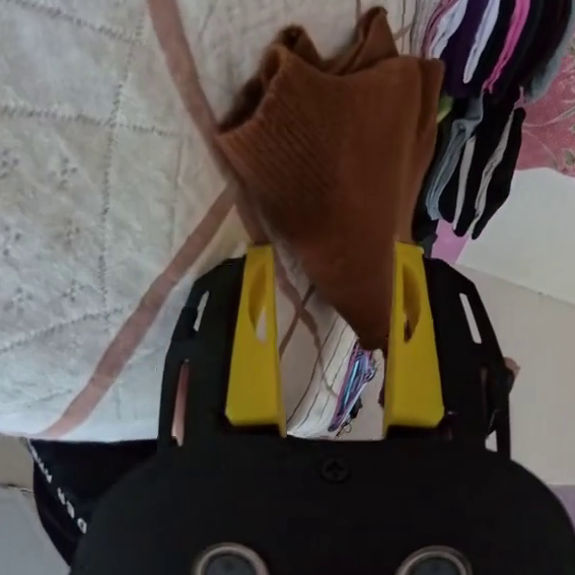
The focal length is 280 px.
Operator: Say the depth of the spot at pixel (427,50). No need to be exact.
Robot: roughly 44 cm
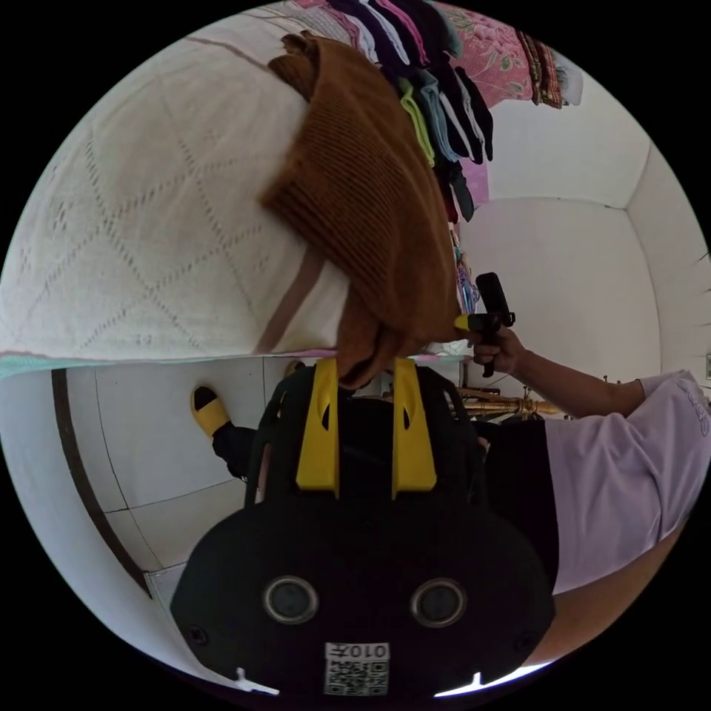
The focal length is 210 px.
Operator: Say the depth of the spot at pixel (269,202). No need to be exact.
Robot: roughly 7 cm
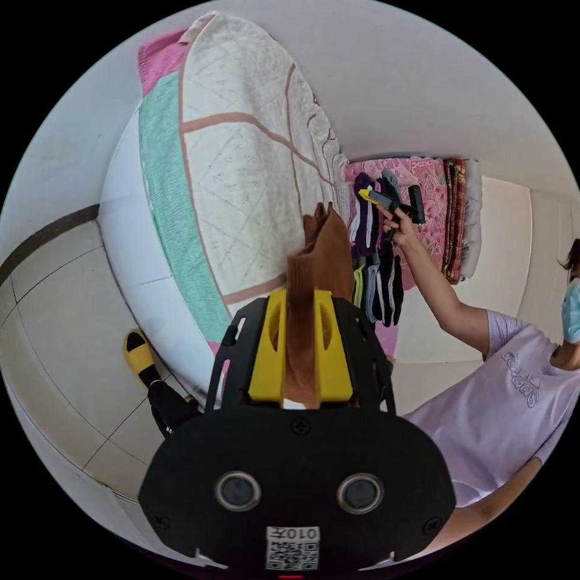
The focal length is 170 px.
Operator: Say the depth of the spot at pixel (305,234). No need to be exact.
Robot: roughly 37 cm
